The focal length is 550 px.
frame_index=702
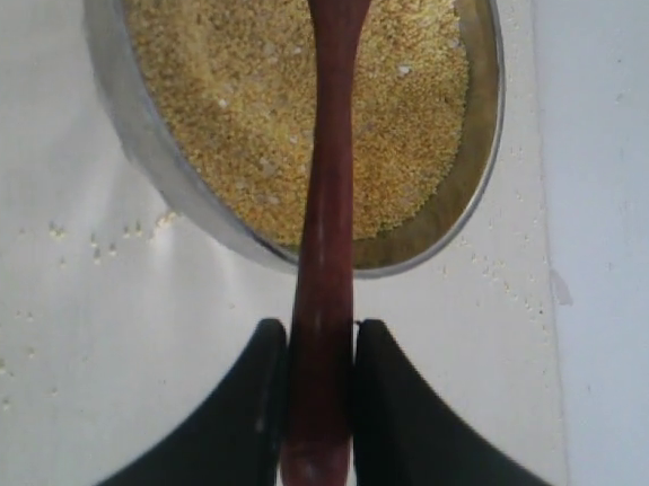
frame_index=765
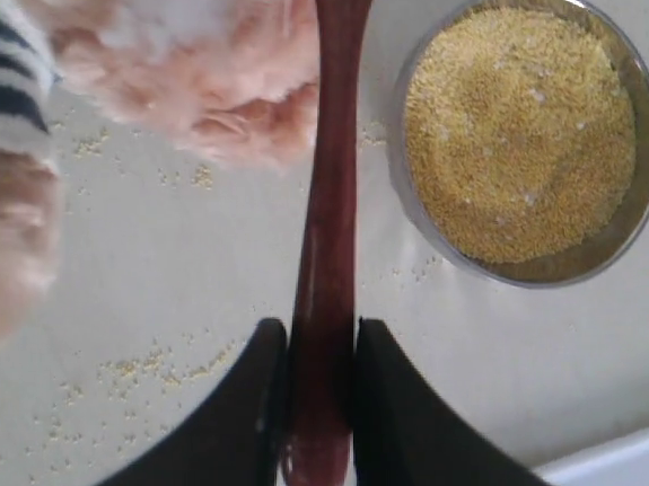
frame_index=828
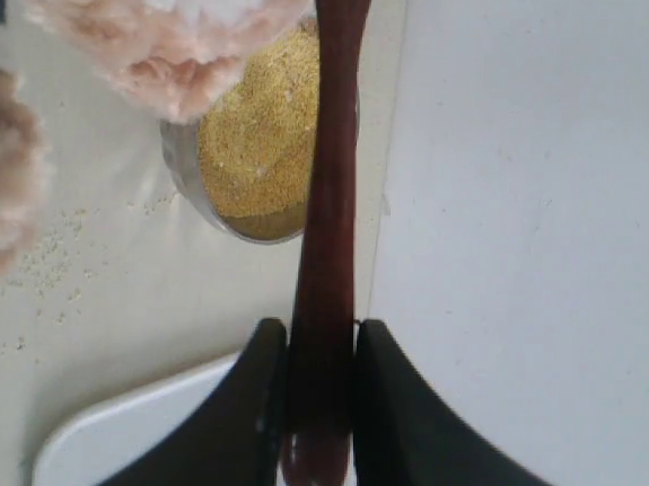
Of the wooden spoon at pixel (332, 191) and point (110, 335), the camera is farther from point (110, 335).
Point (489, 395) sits 530 mm from the camera.
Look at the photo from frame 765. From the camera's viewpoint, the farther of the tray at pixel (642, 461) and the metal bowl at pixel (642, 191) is the tray.
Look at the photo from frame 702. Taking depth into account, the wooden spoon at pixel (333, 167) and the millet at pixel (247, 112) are 56 mm apart.
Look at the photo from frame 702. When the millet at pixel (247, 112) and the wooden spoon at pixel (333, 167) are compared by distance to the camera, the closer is the wooden spoon.
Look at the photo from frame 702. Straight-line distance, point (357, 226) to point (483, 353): 153 mm.
